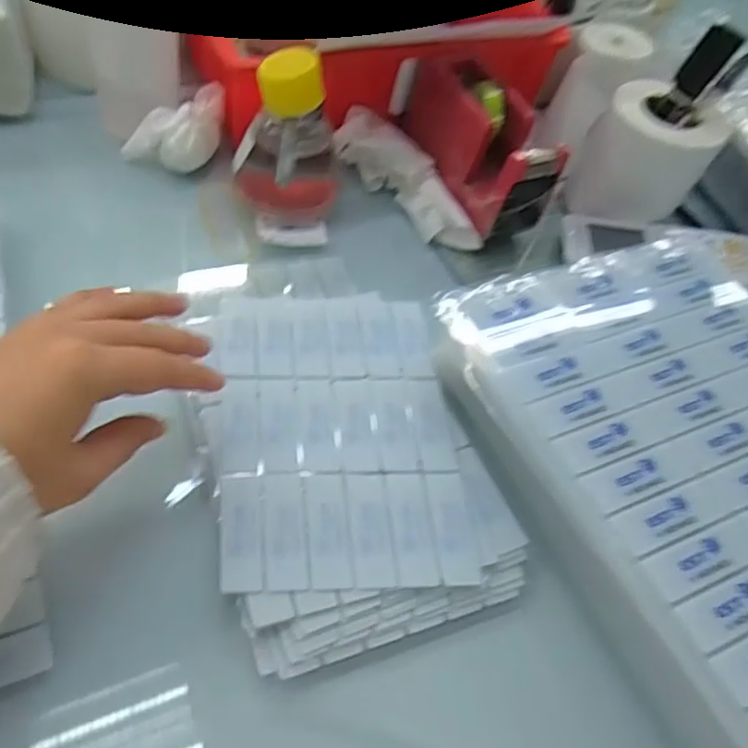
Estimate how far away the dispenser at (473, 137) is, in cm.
48.4
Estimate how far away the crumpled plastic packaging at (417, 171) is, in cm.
49.7
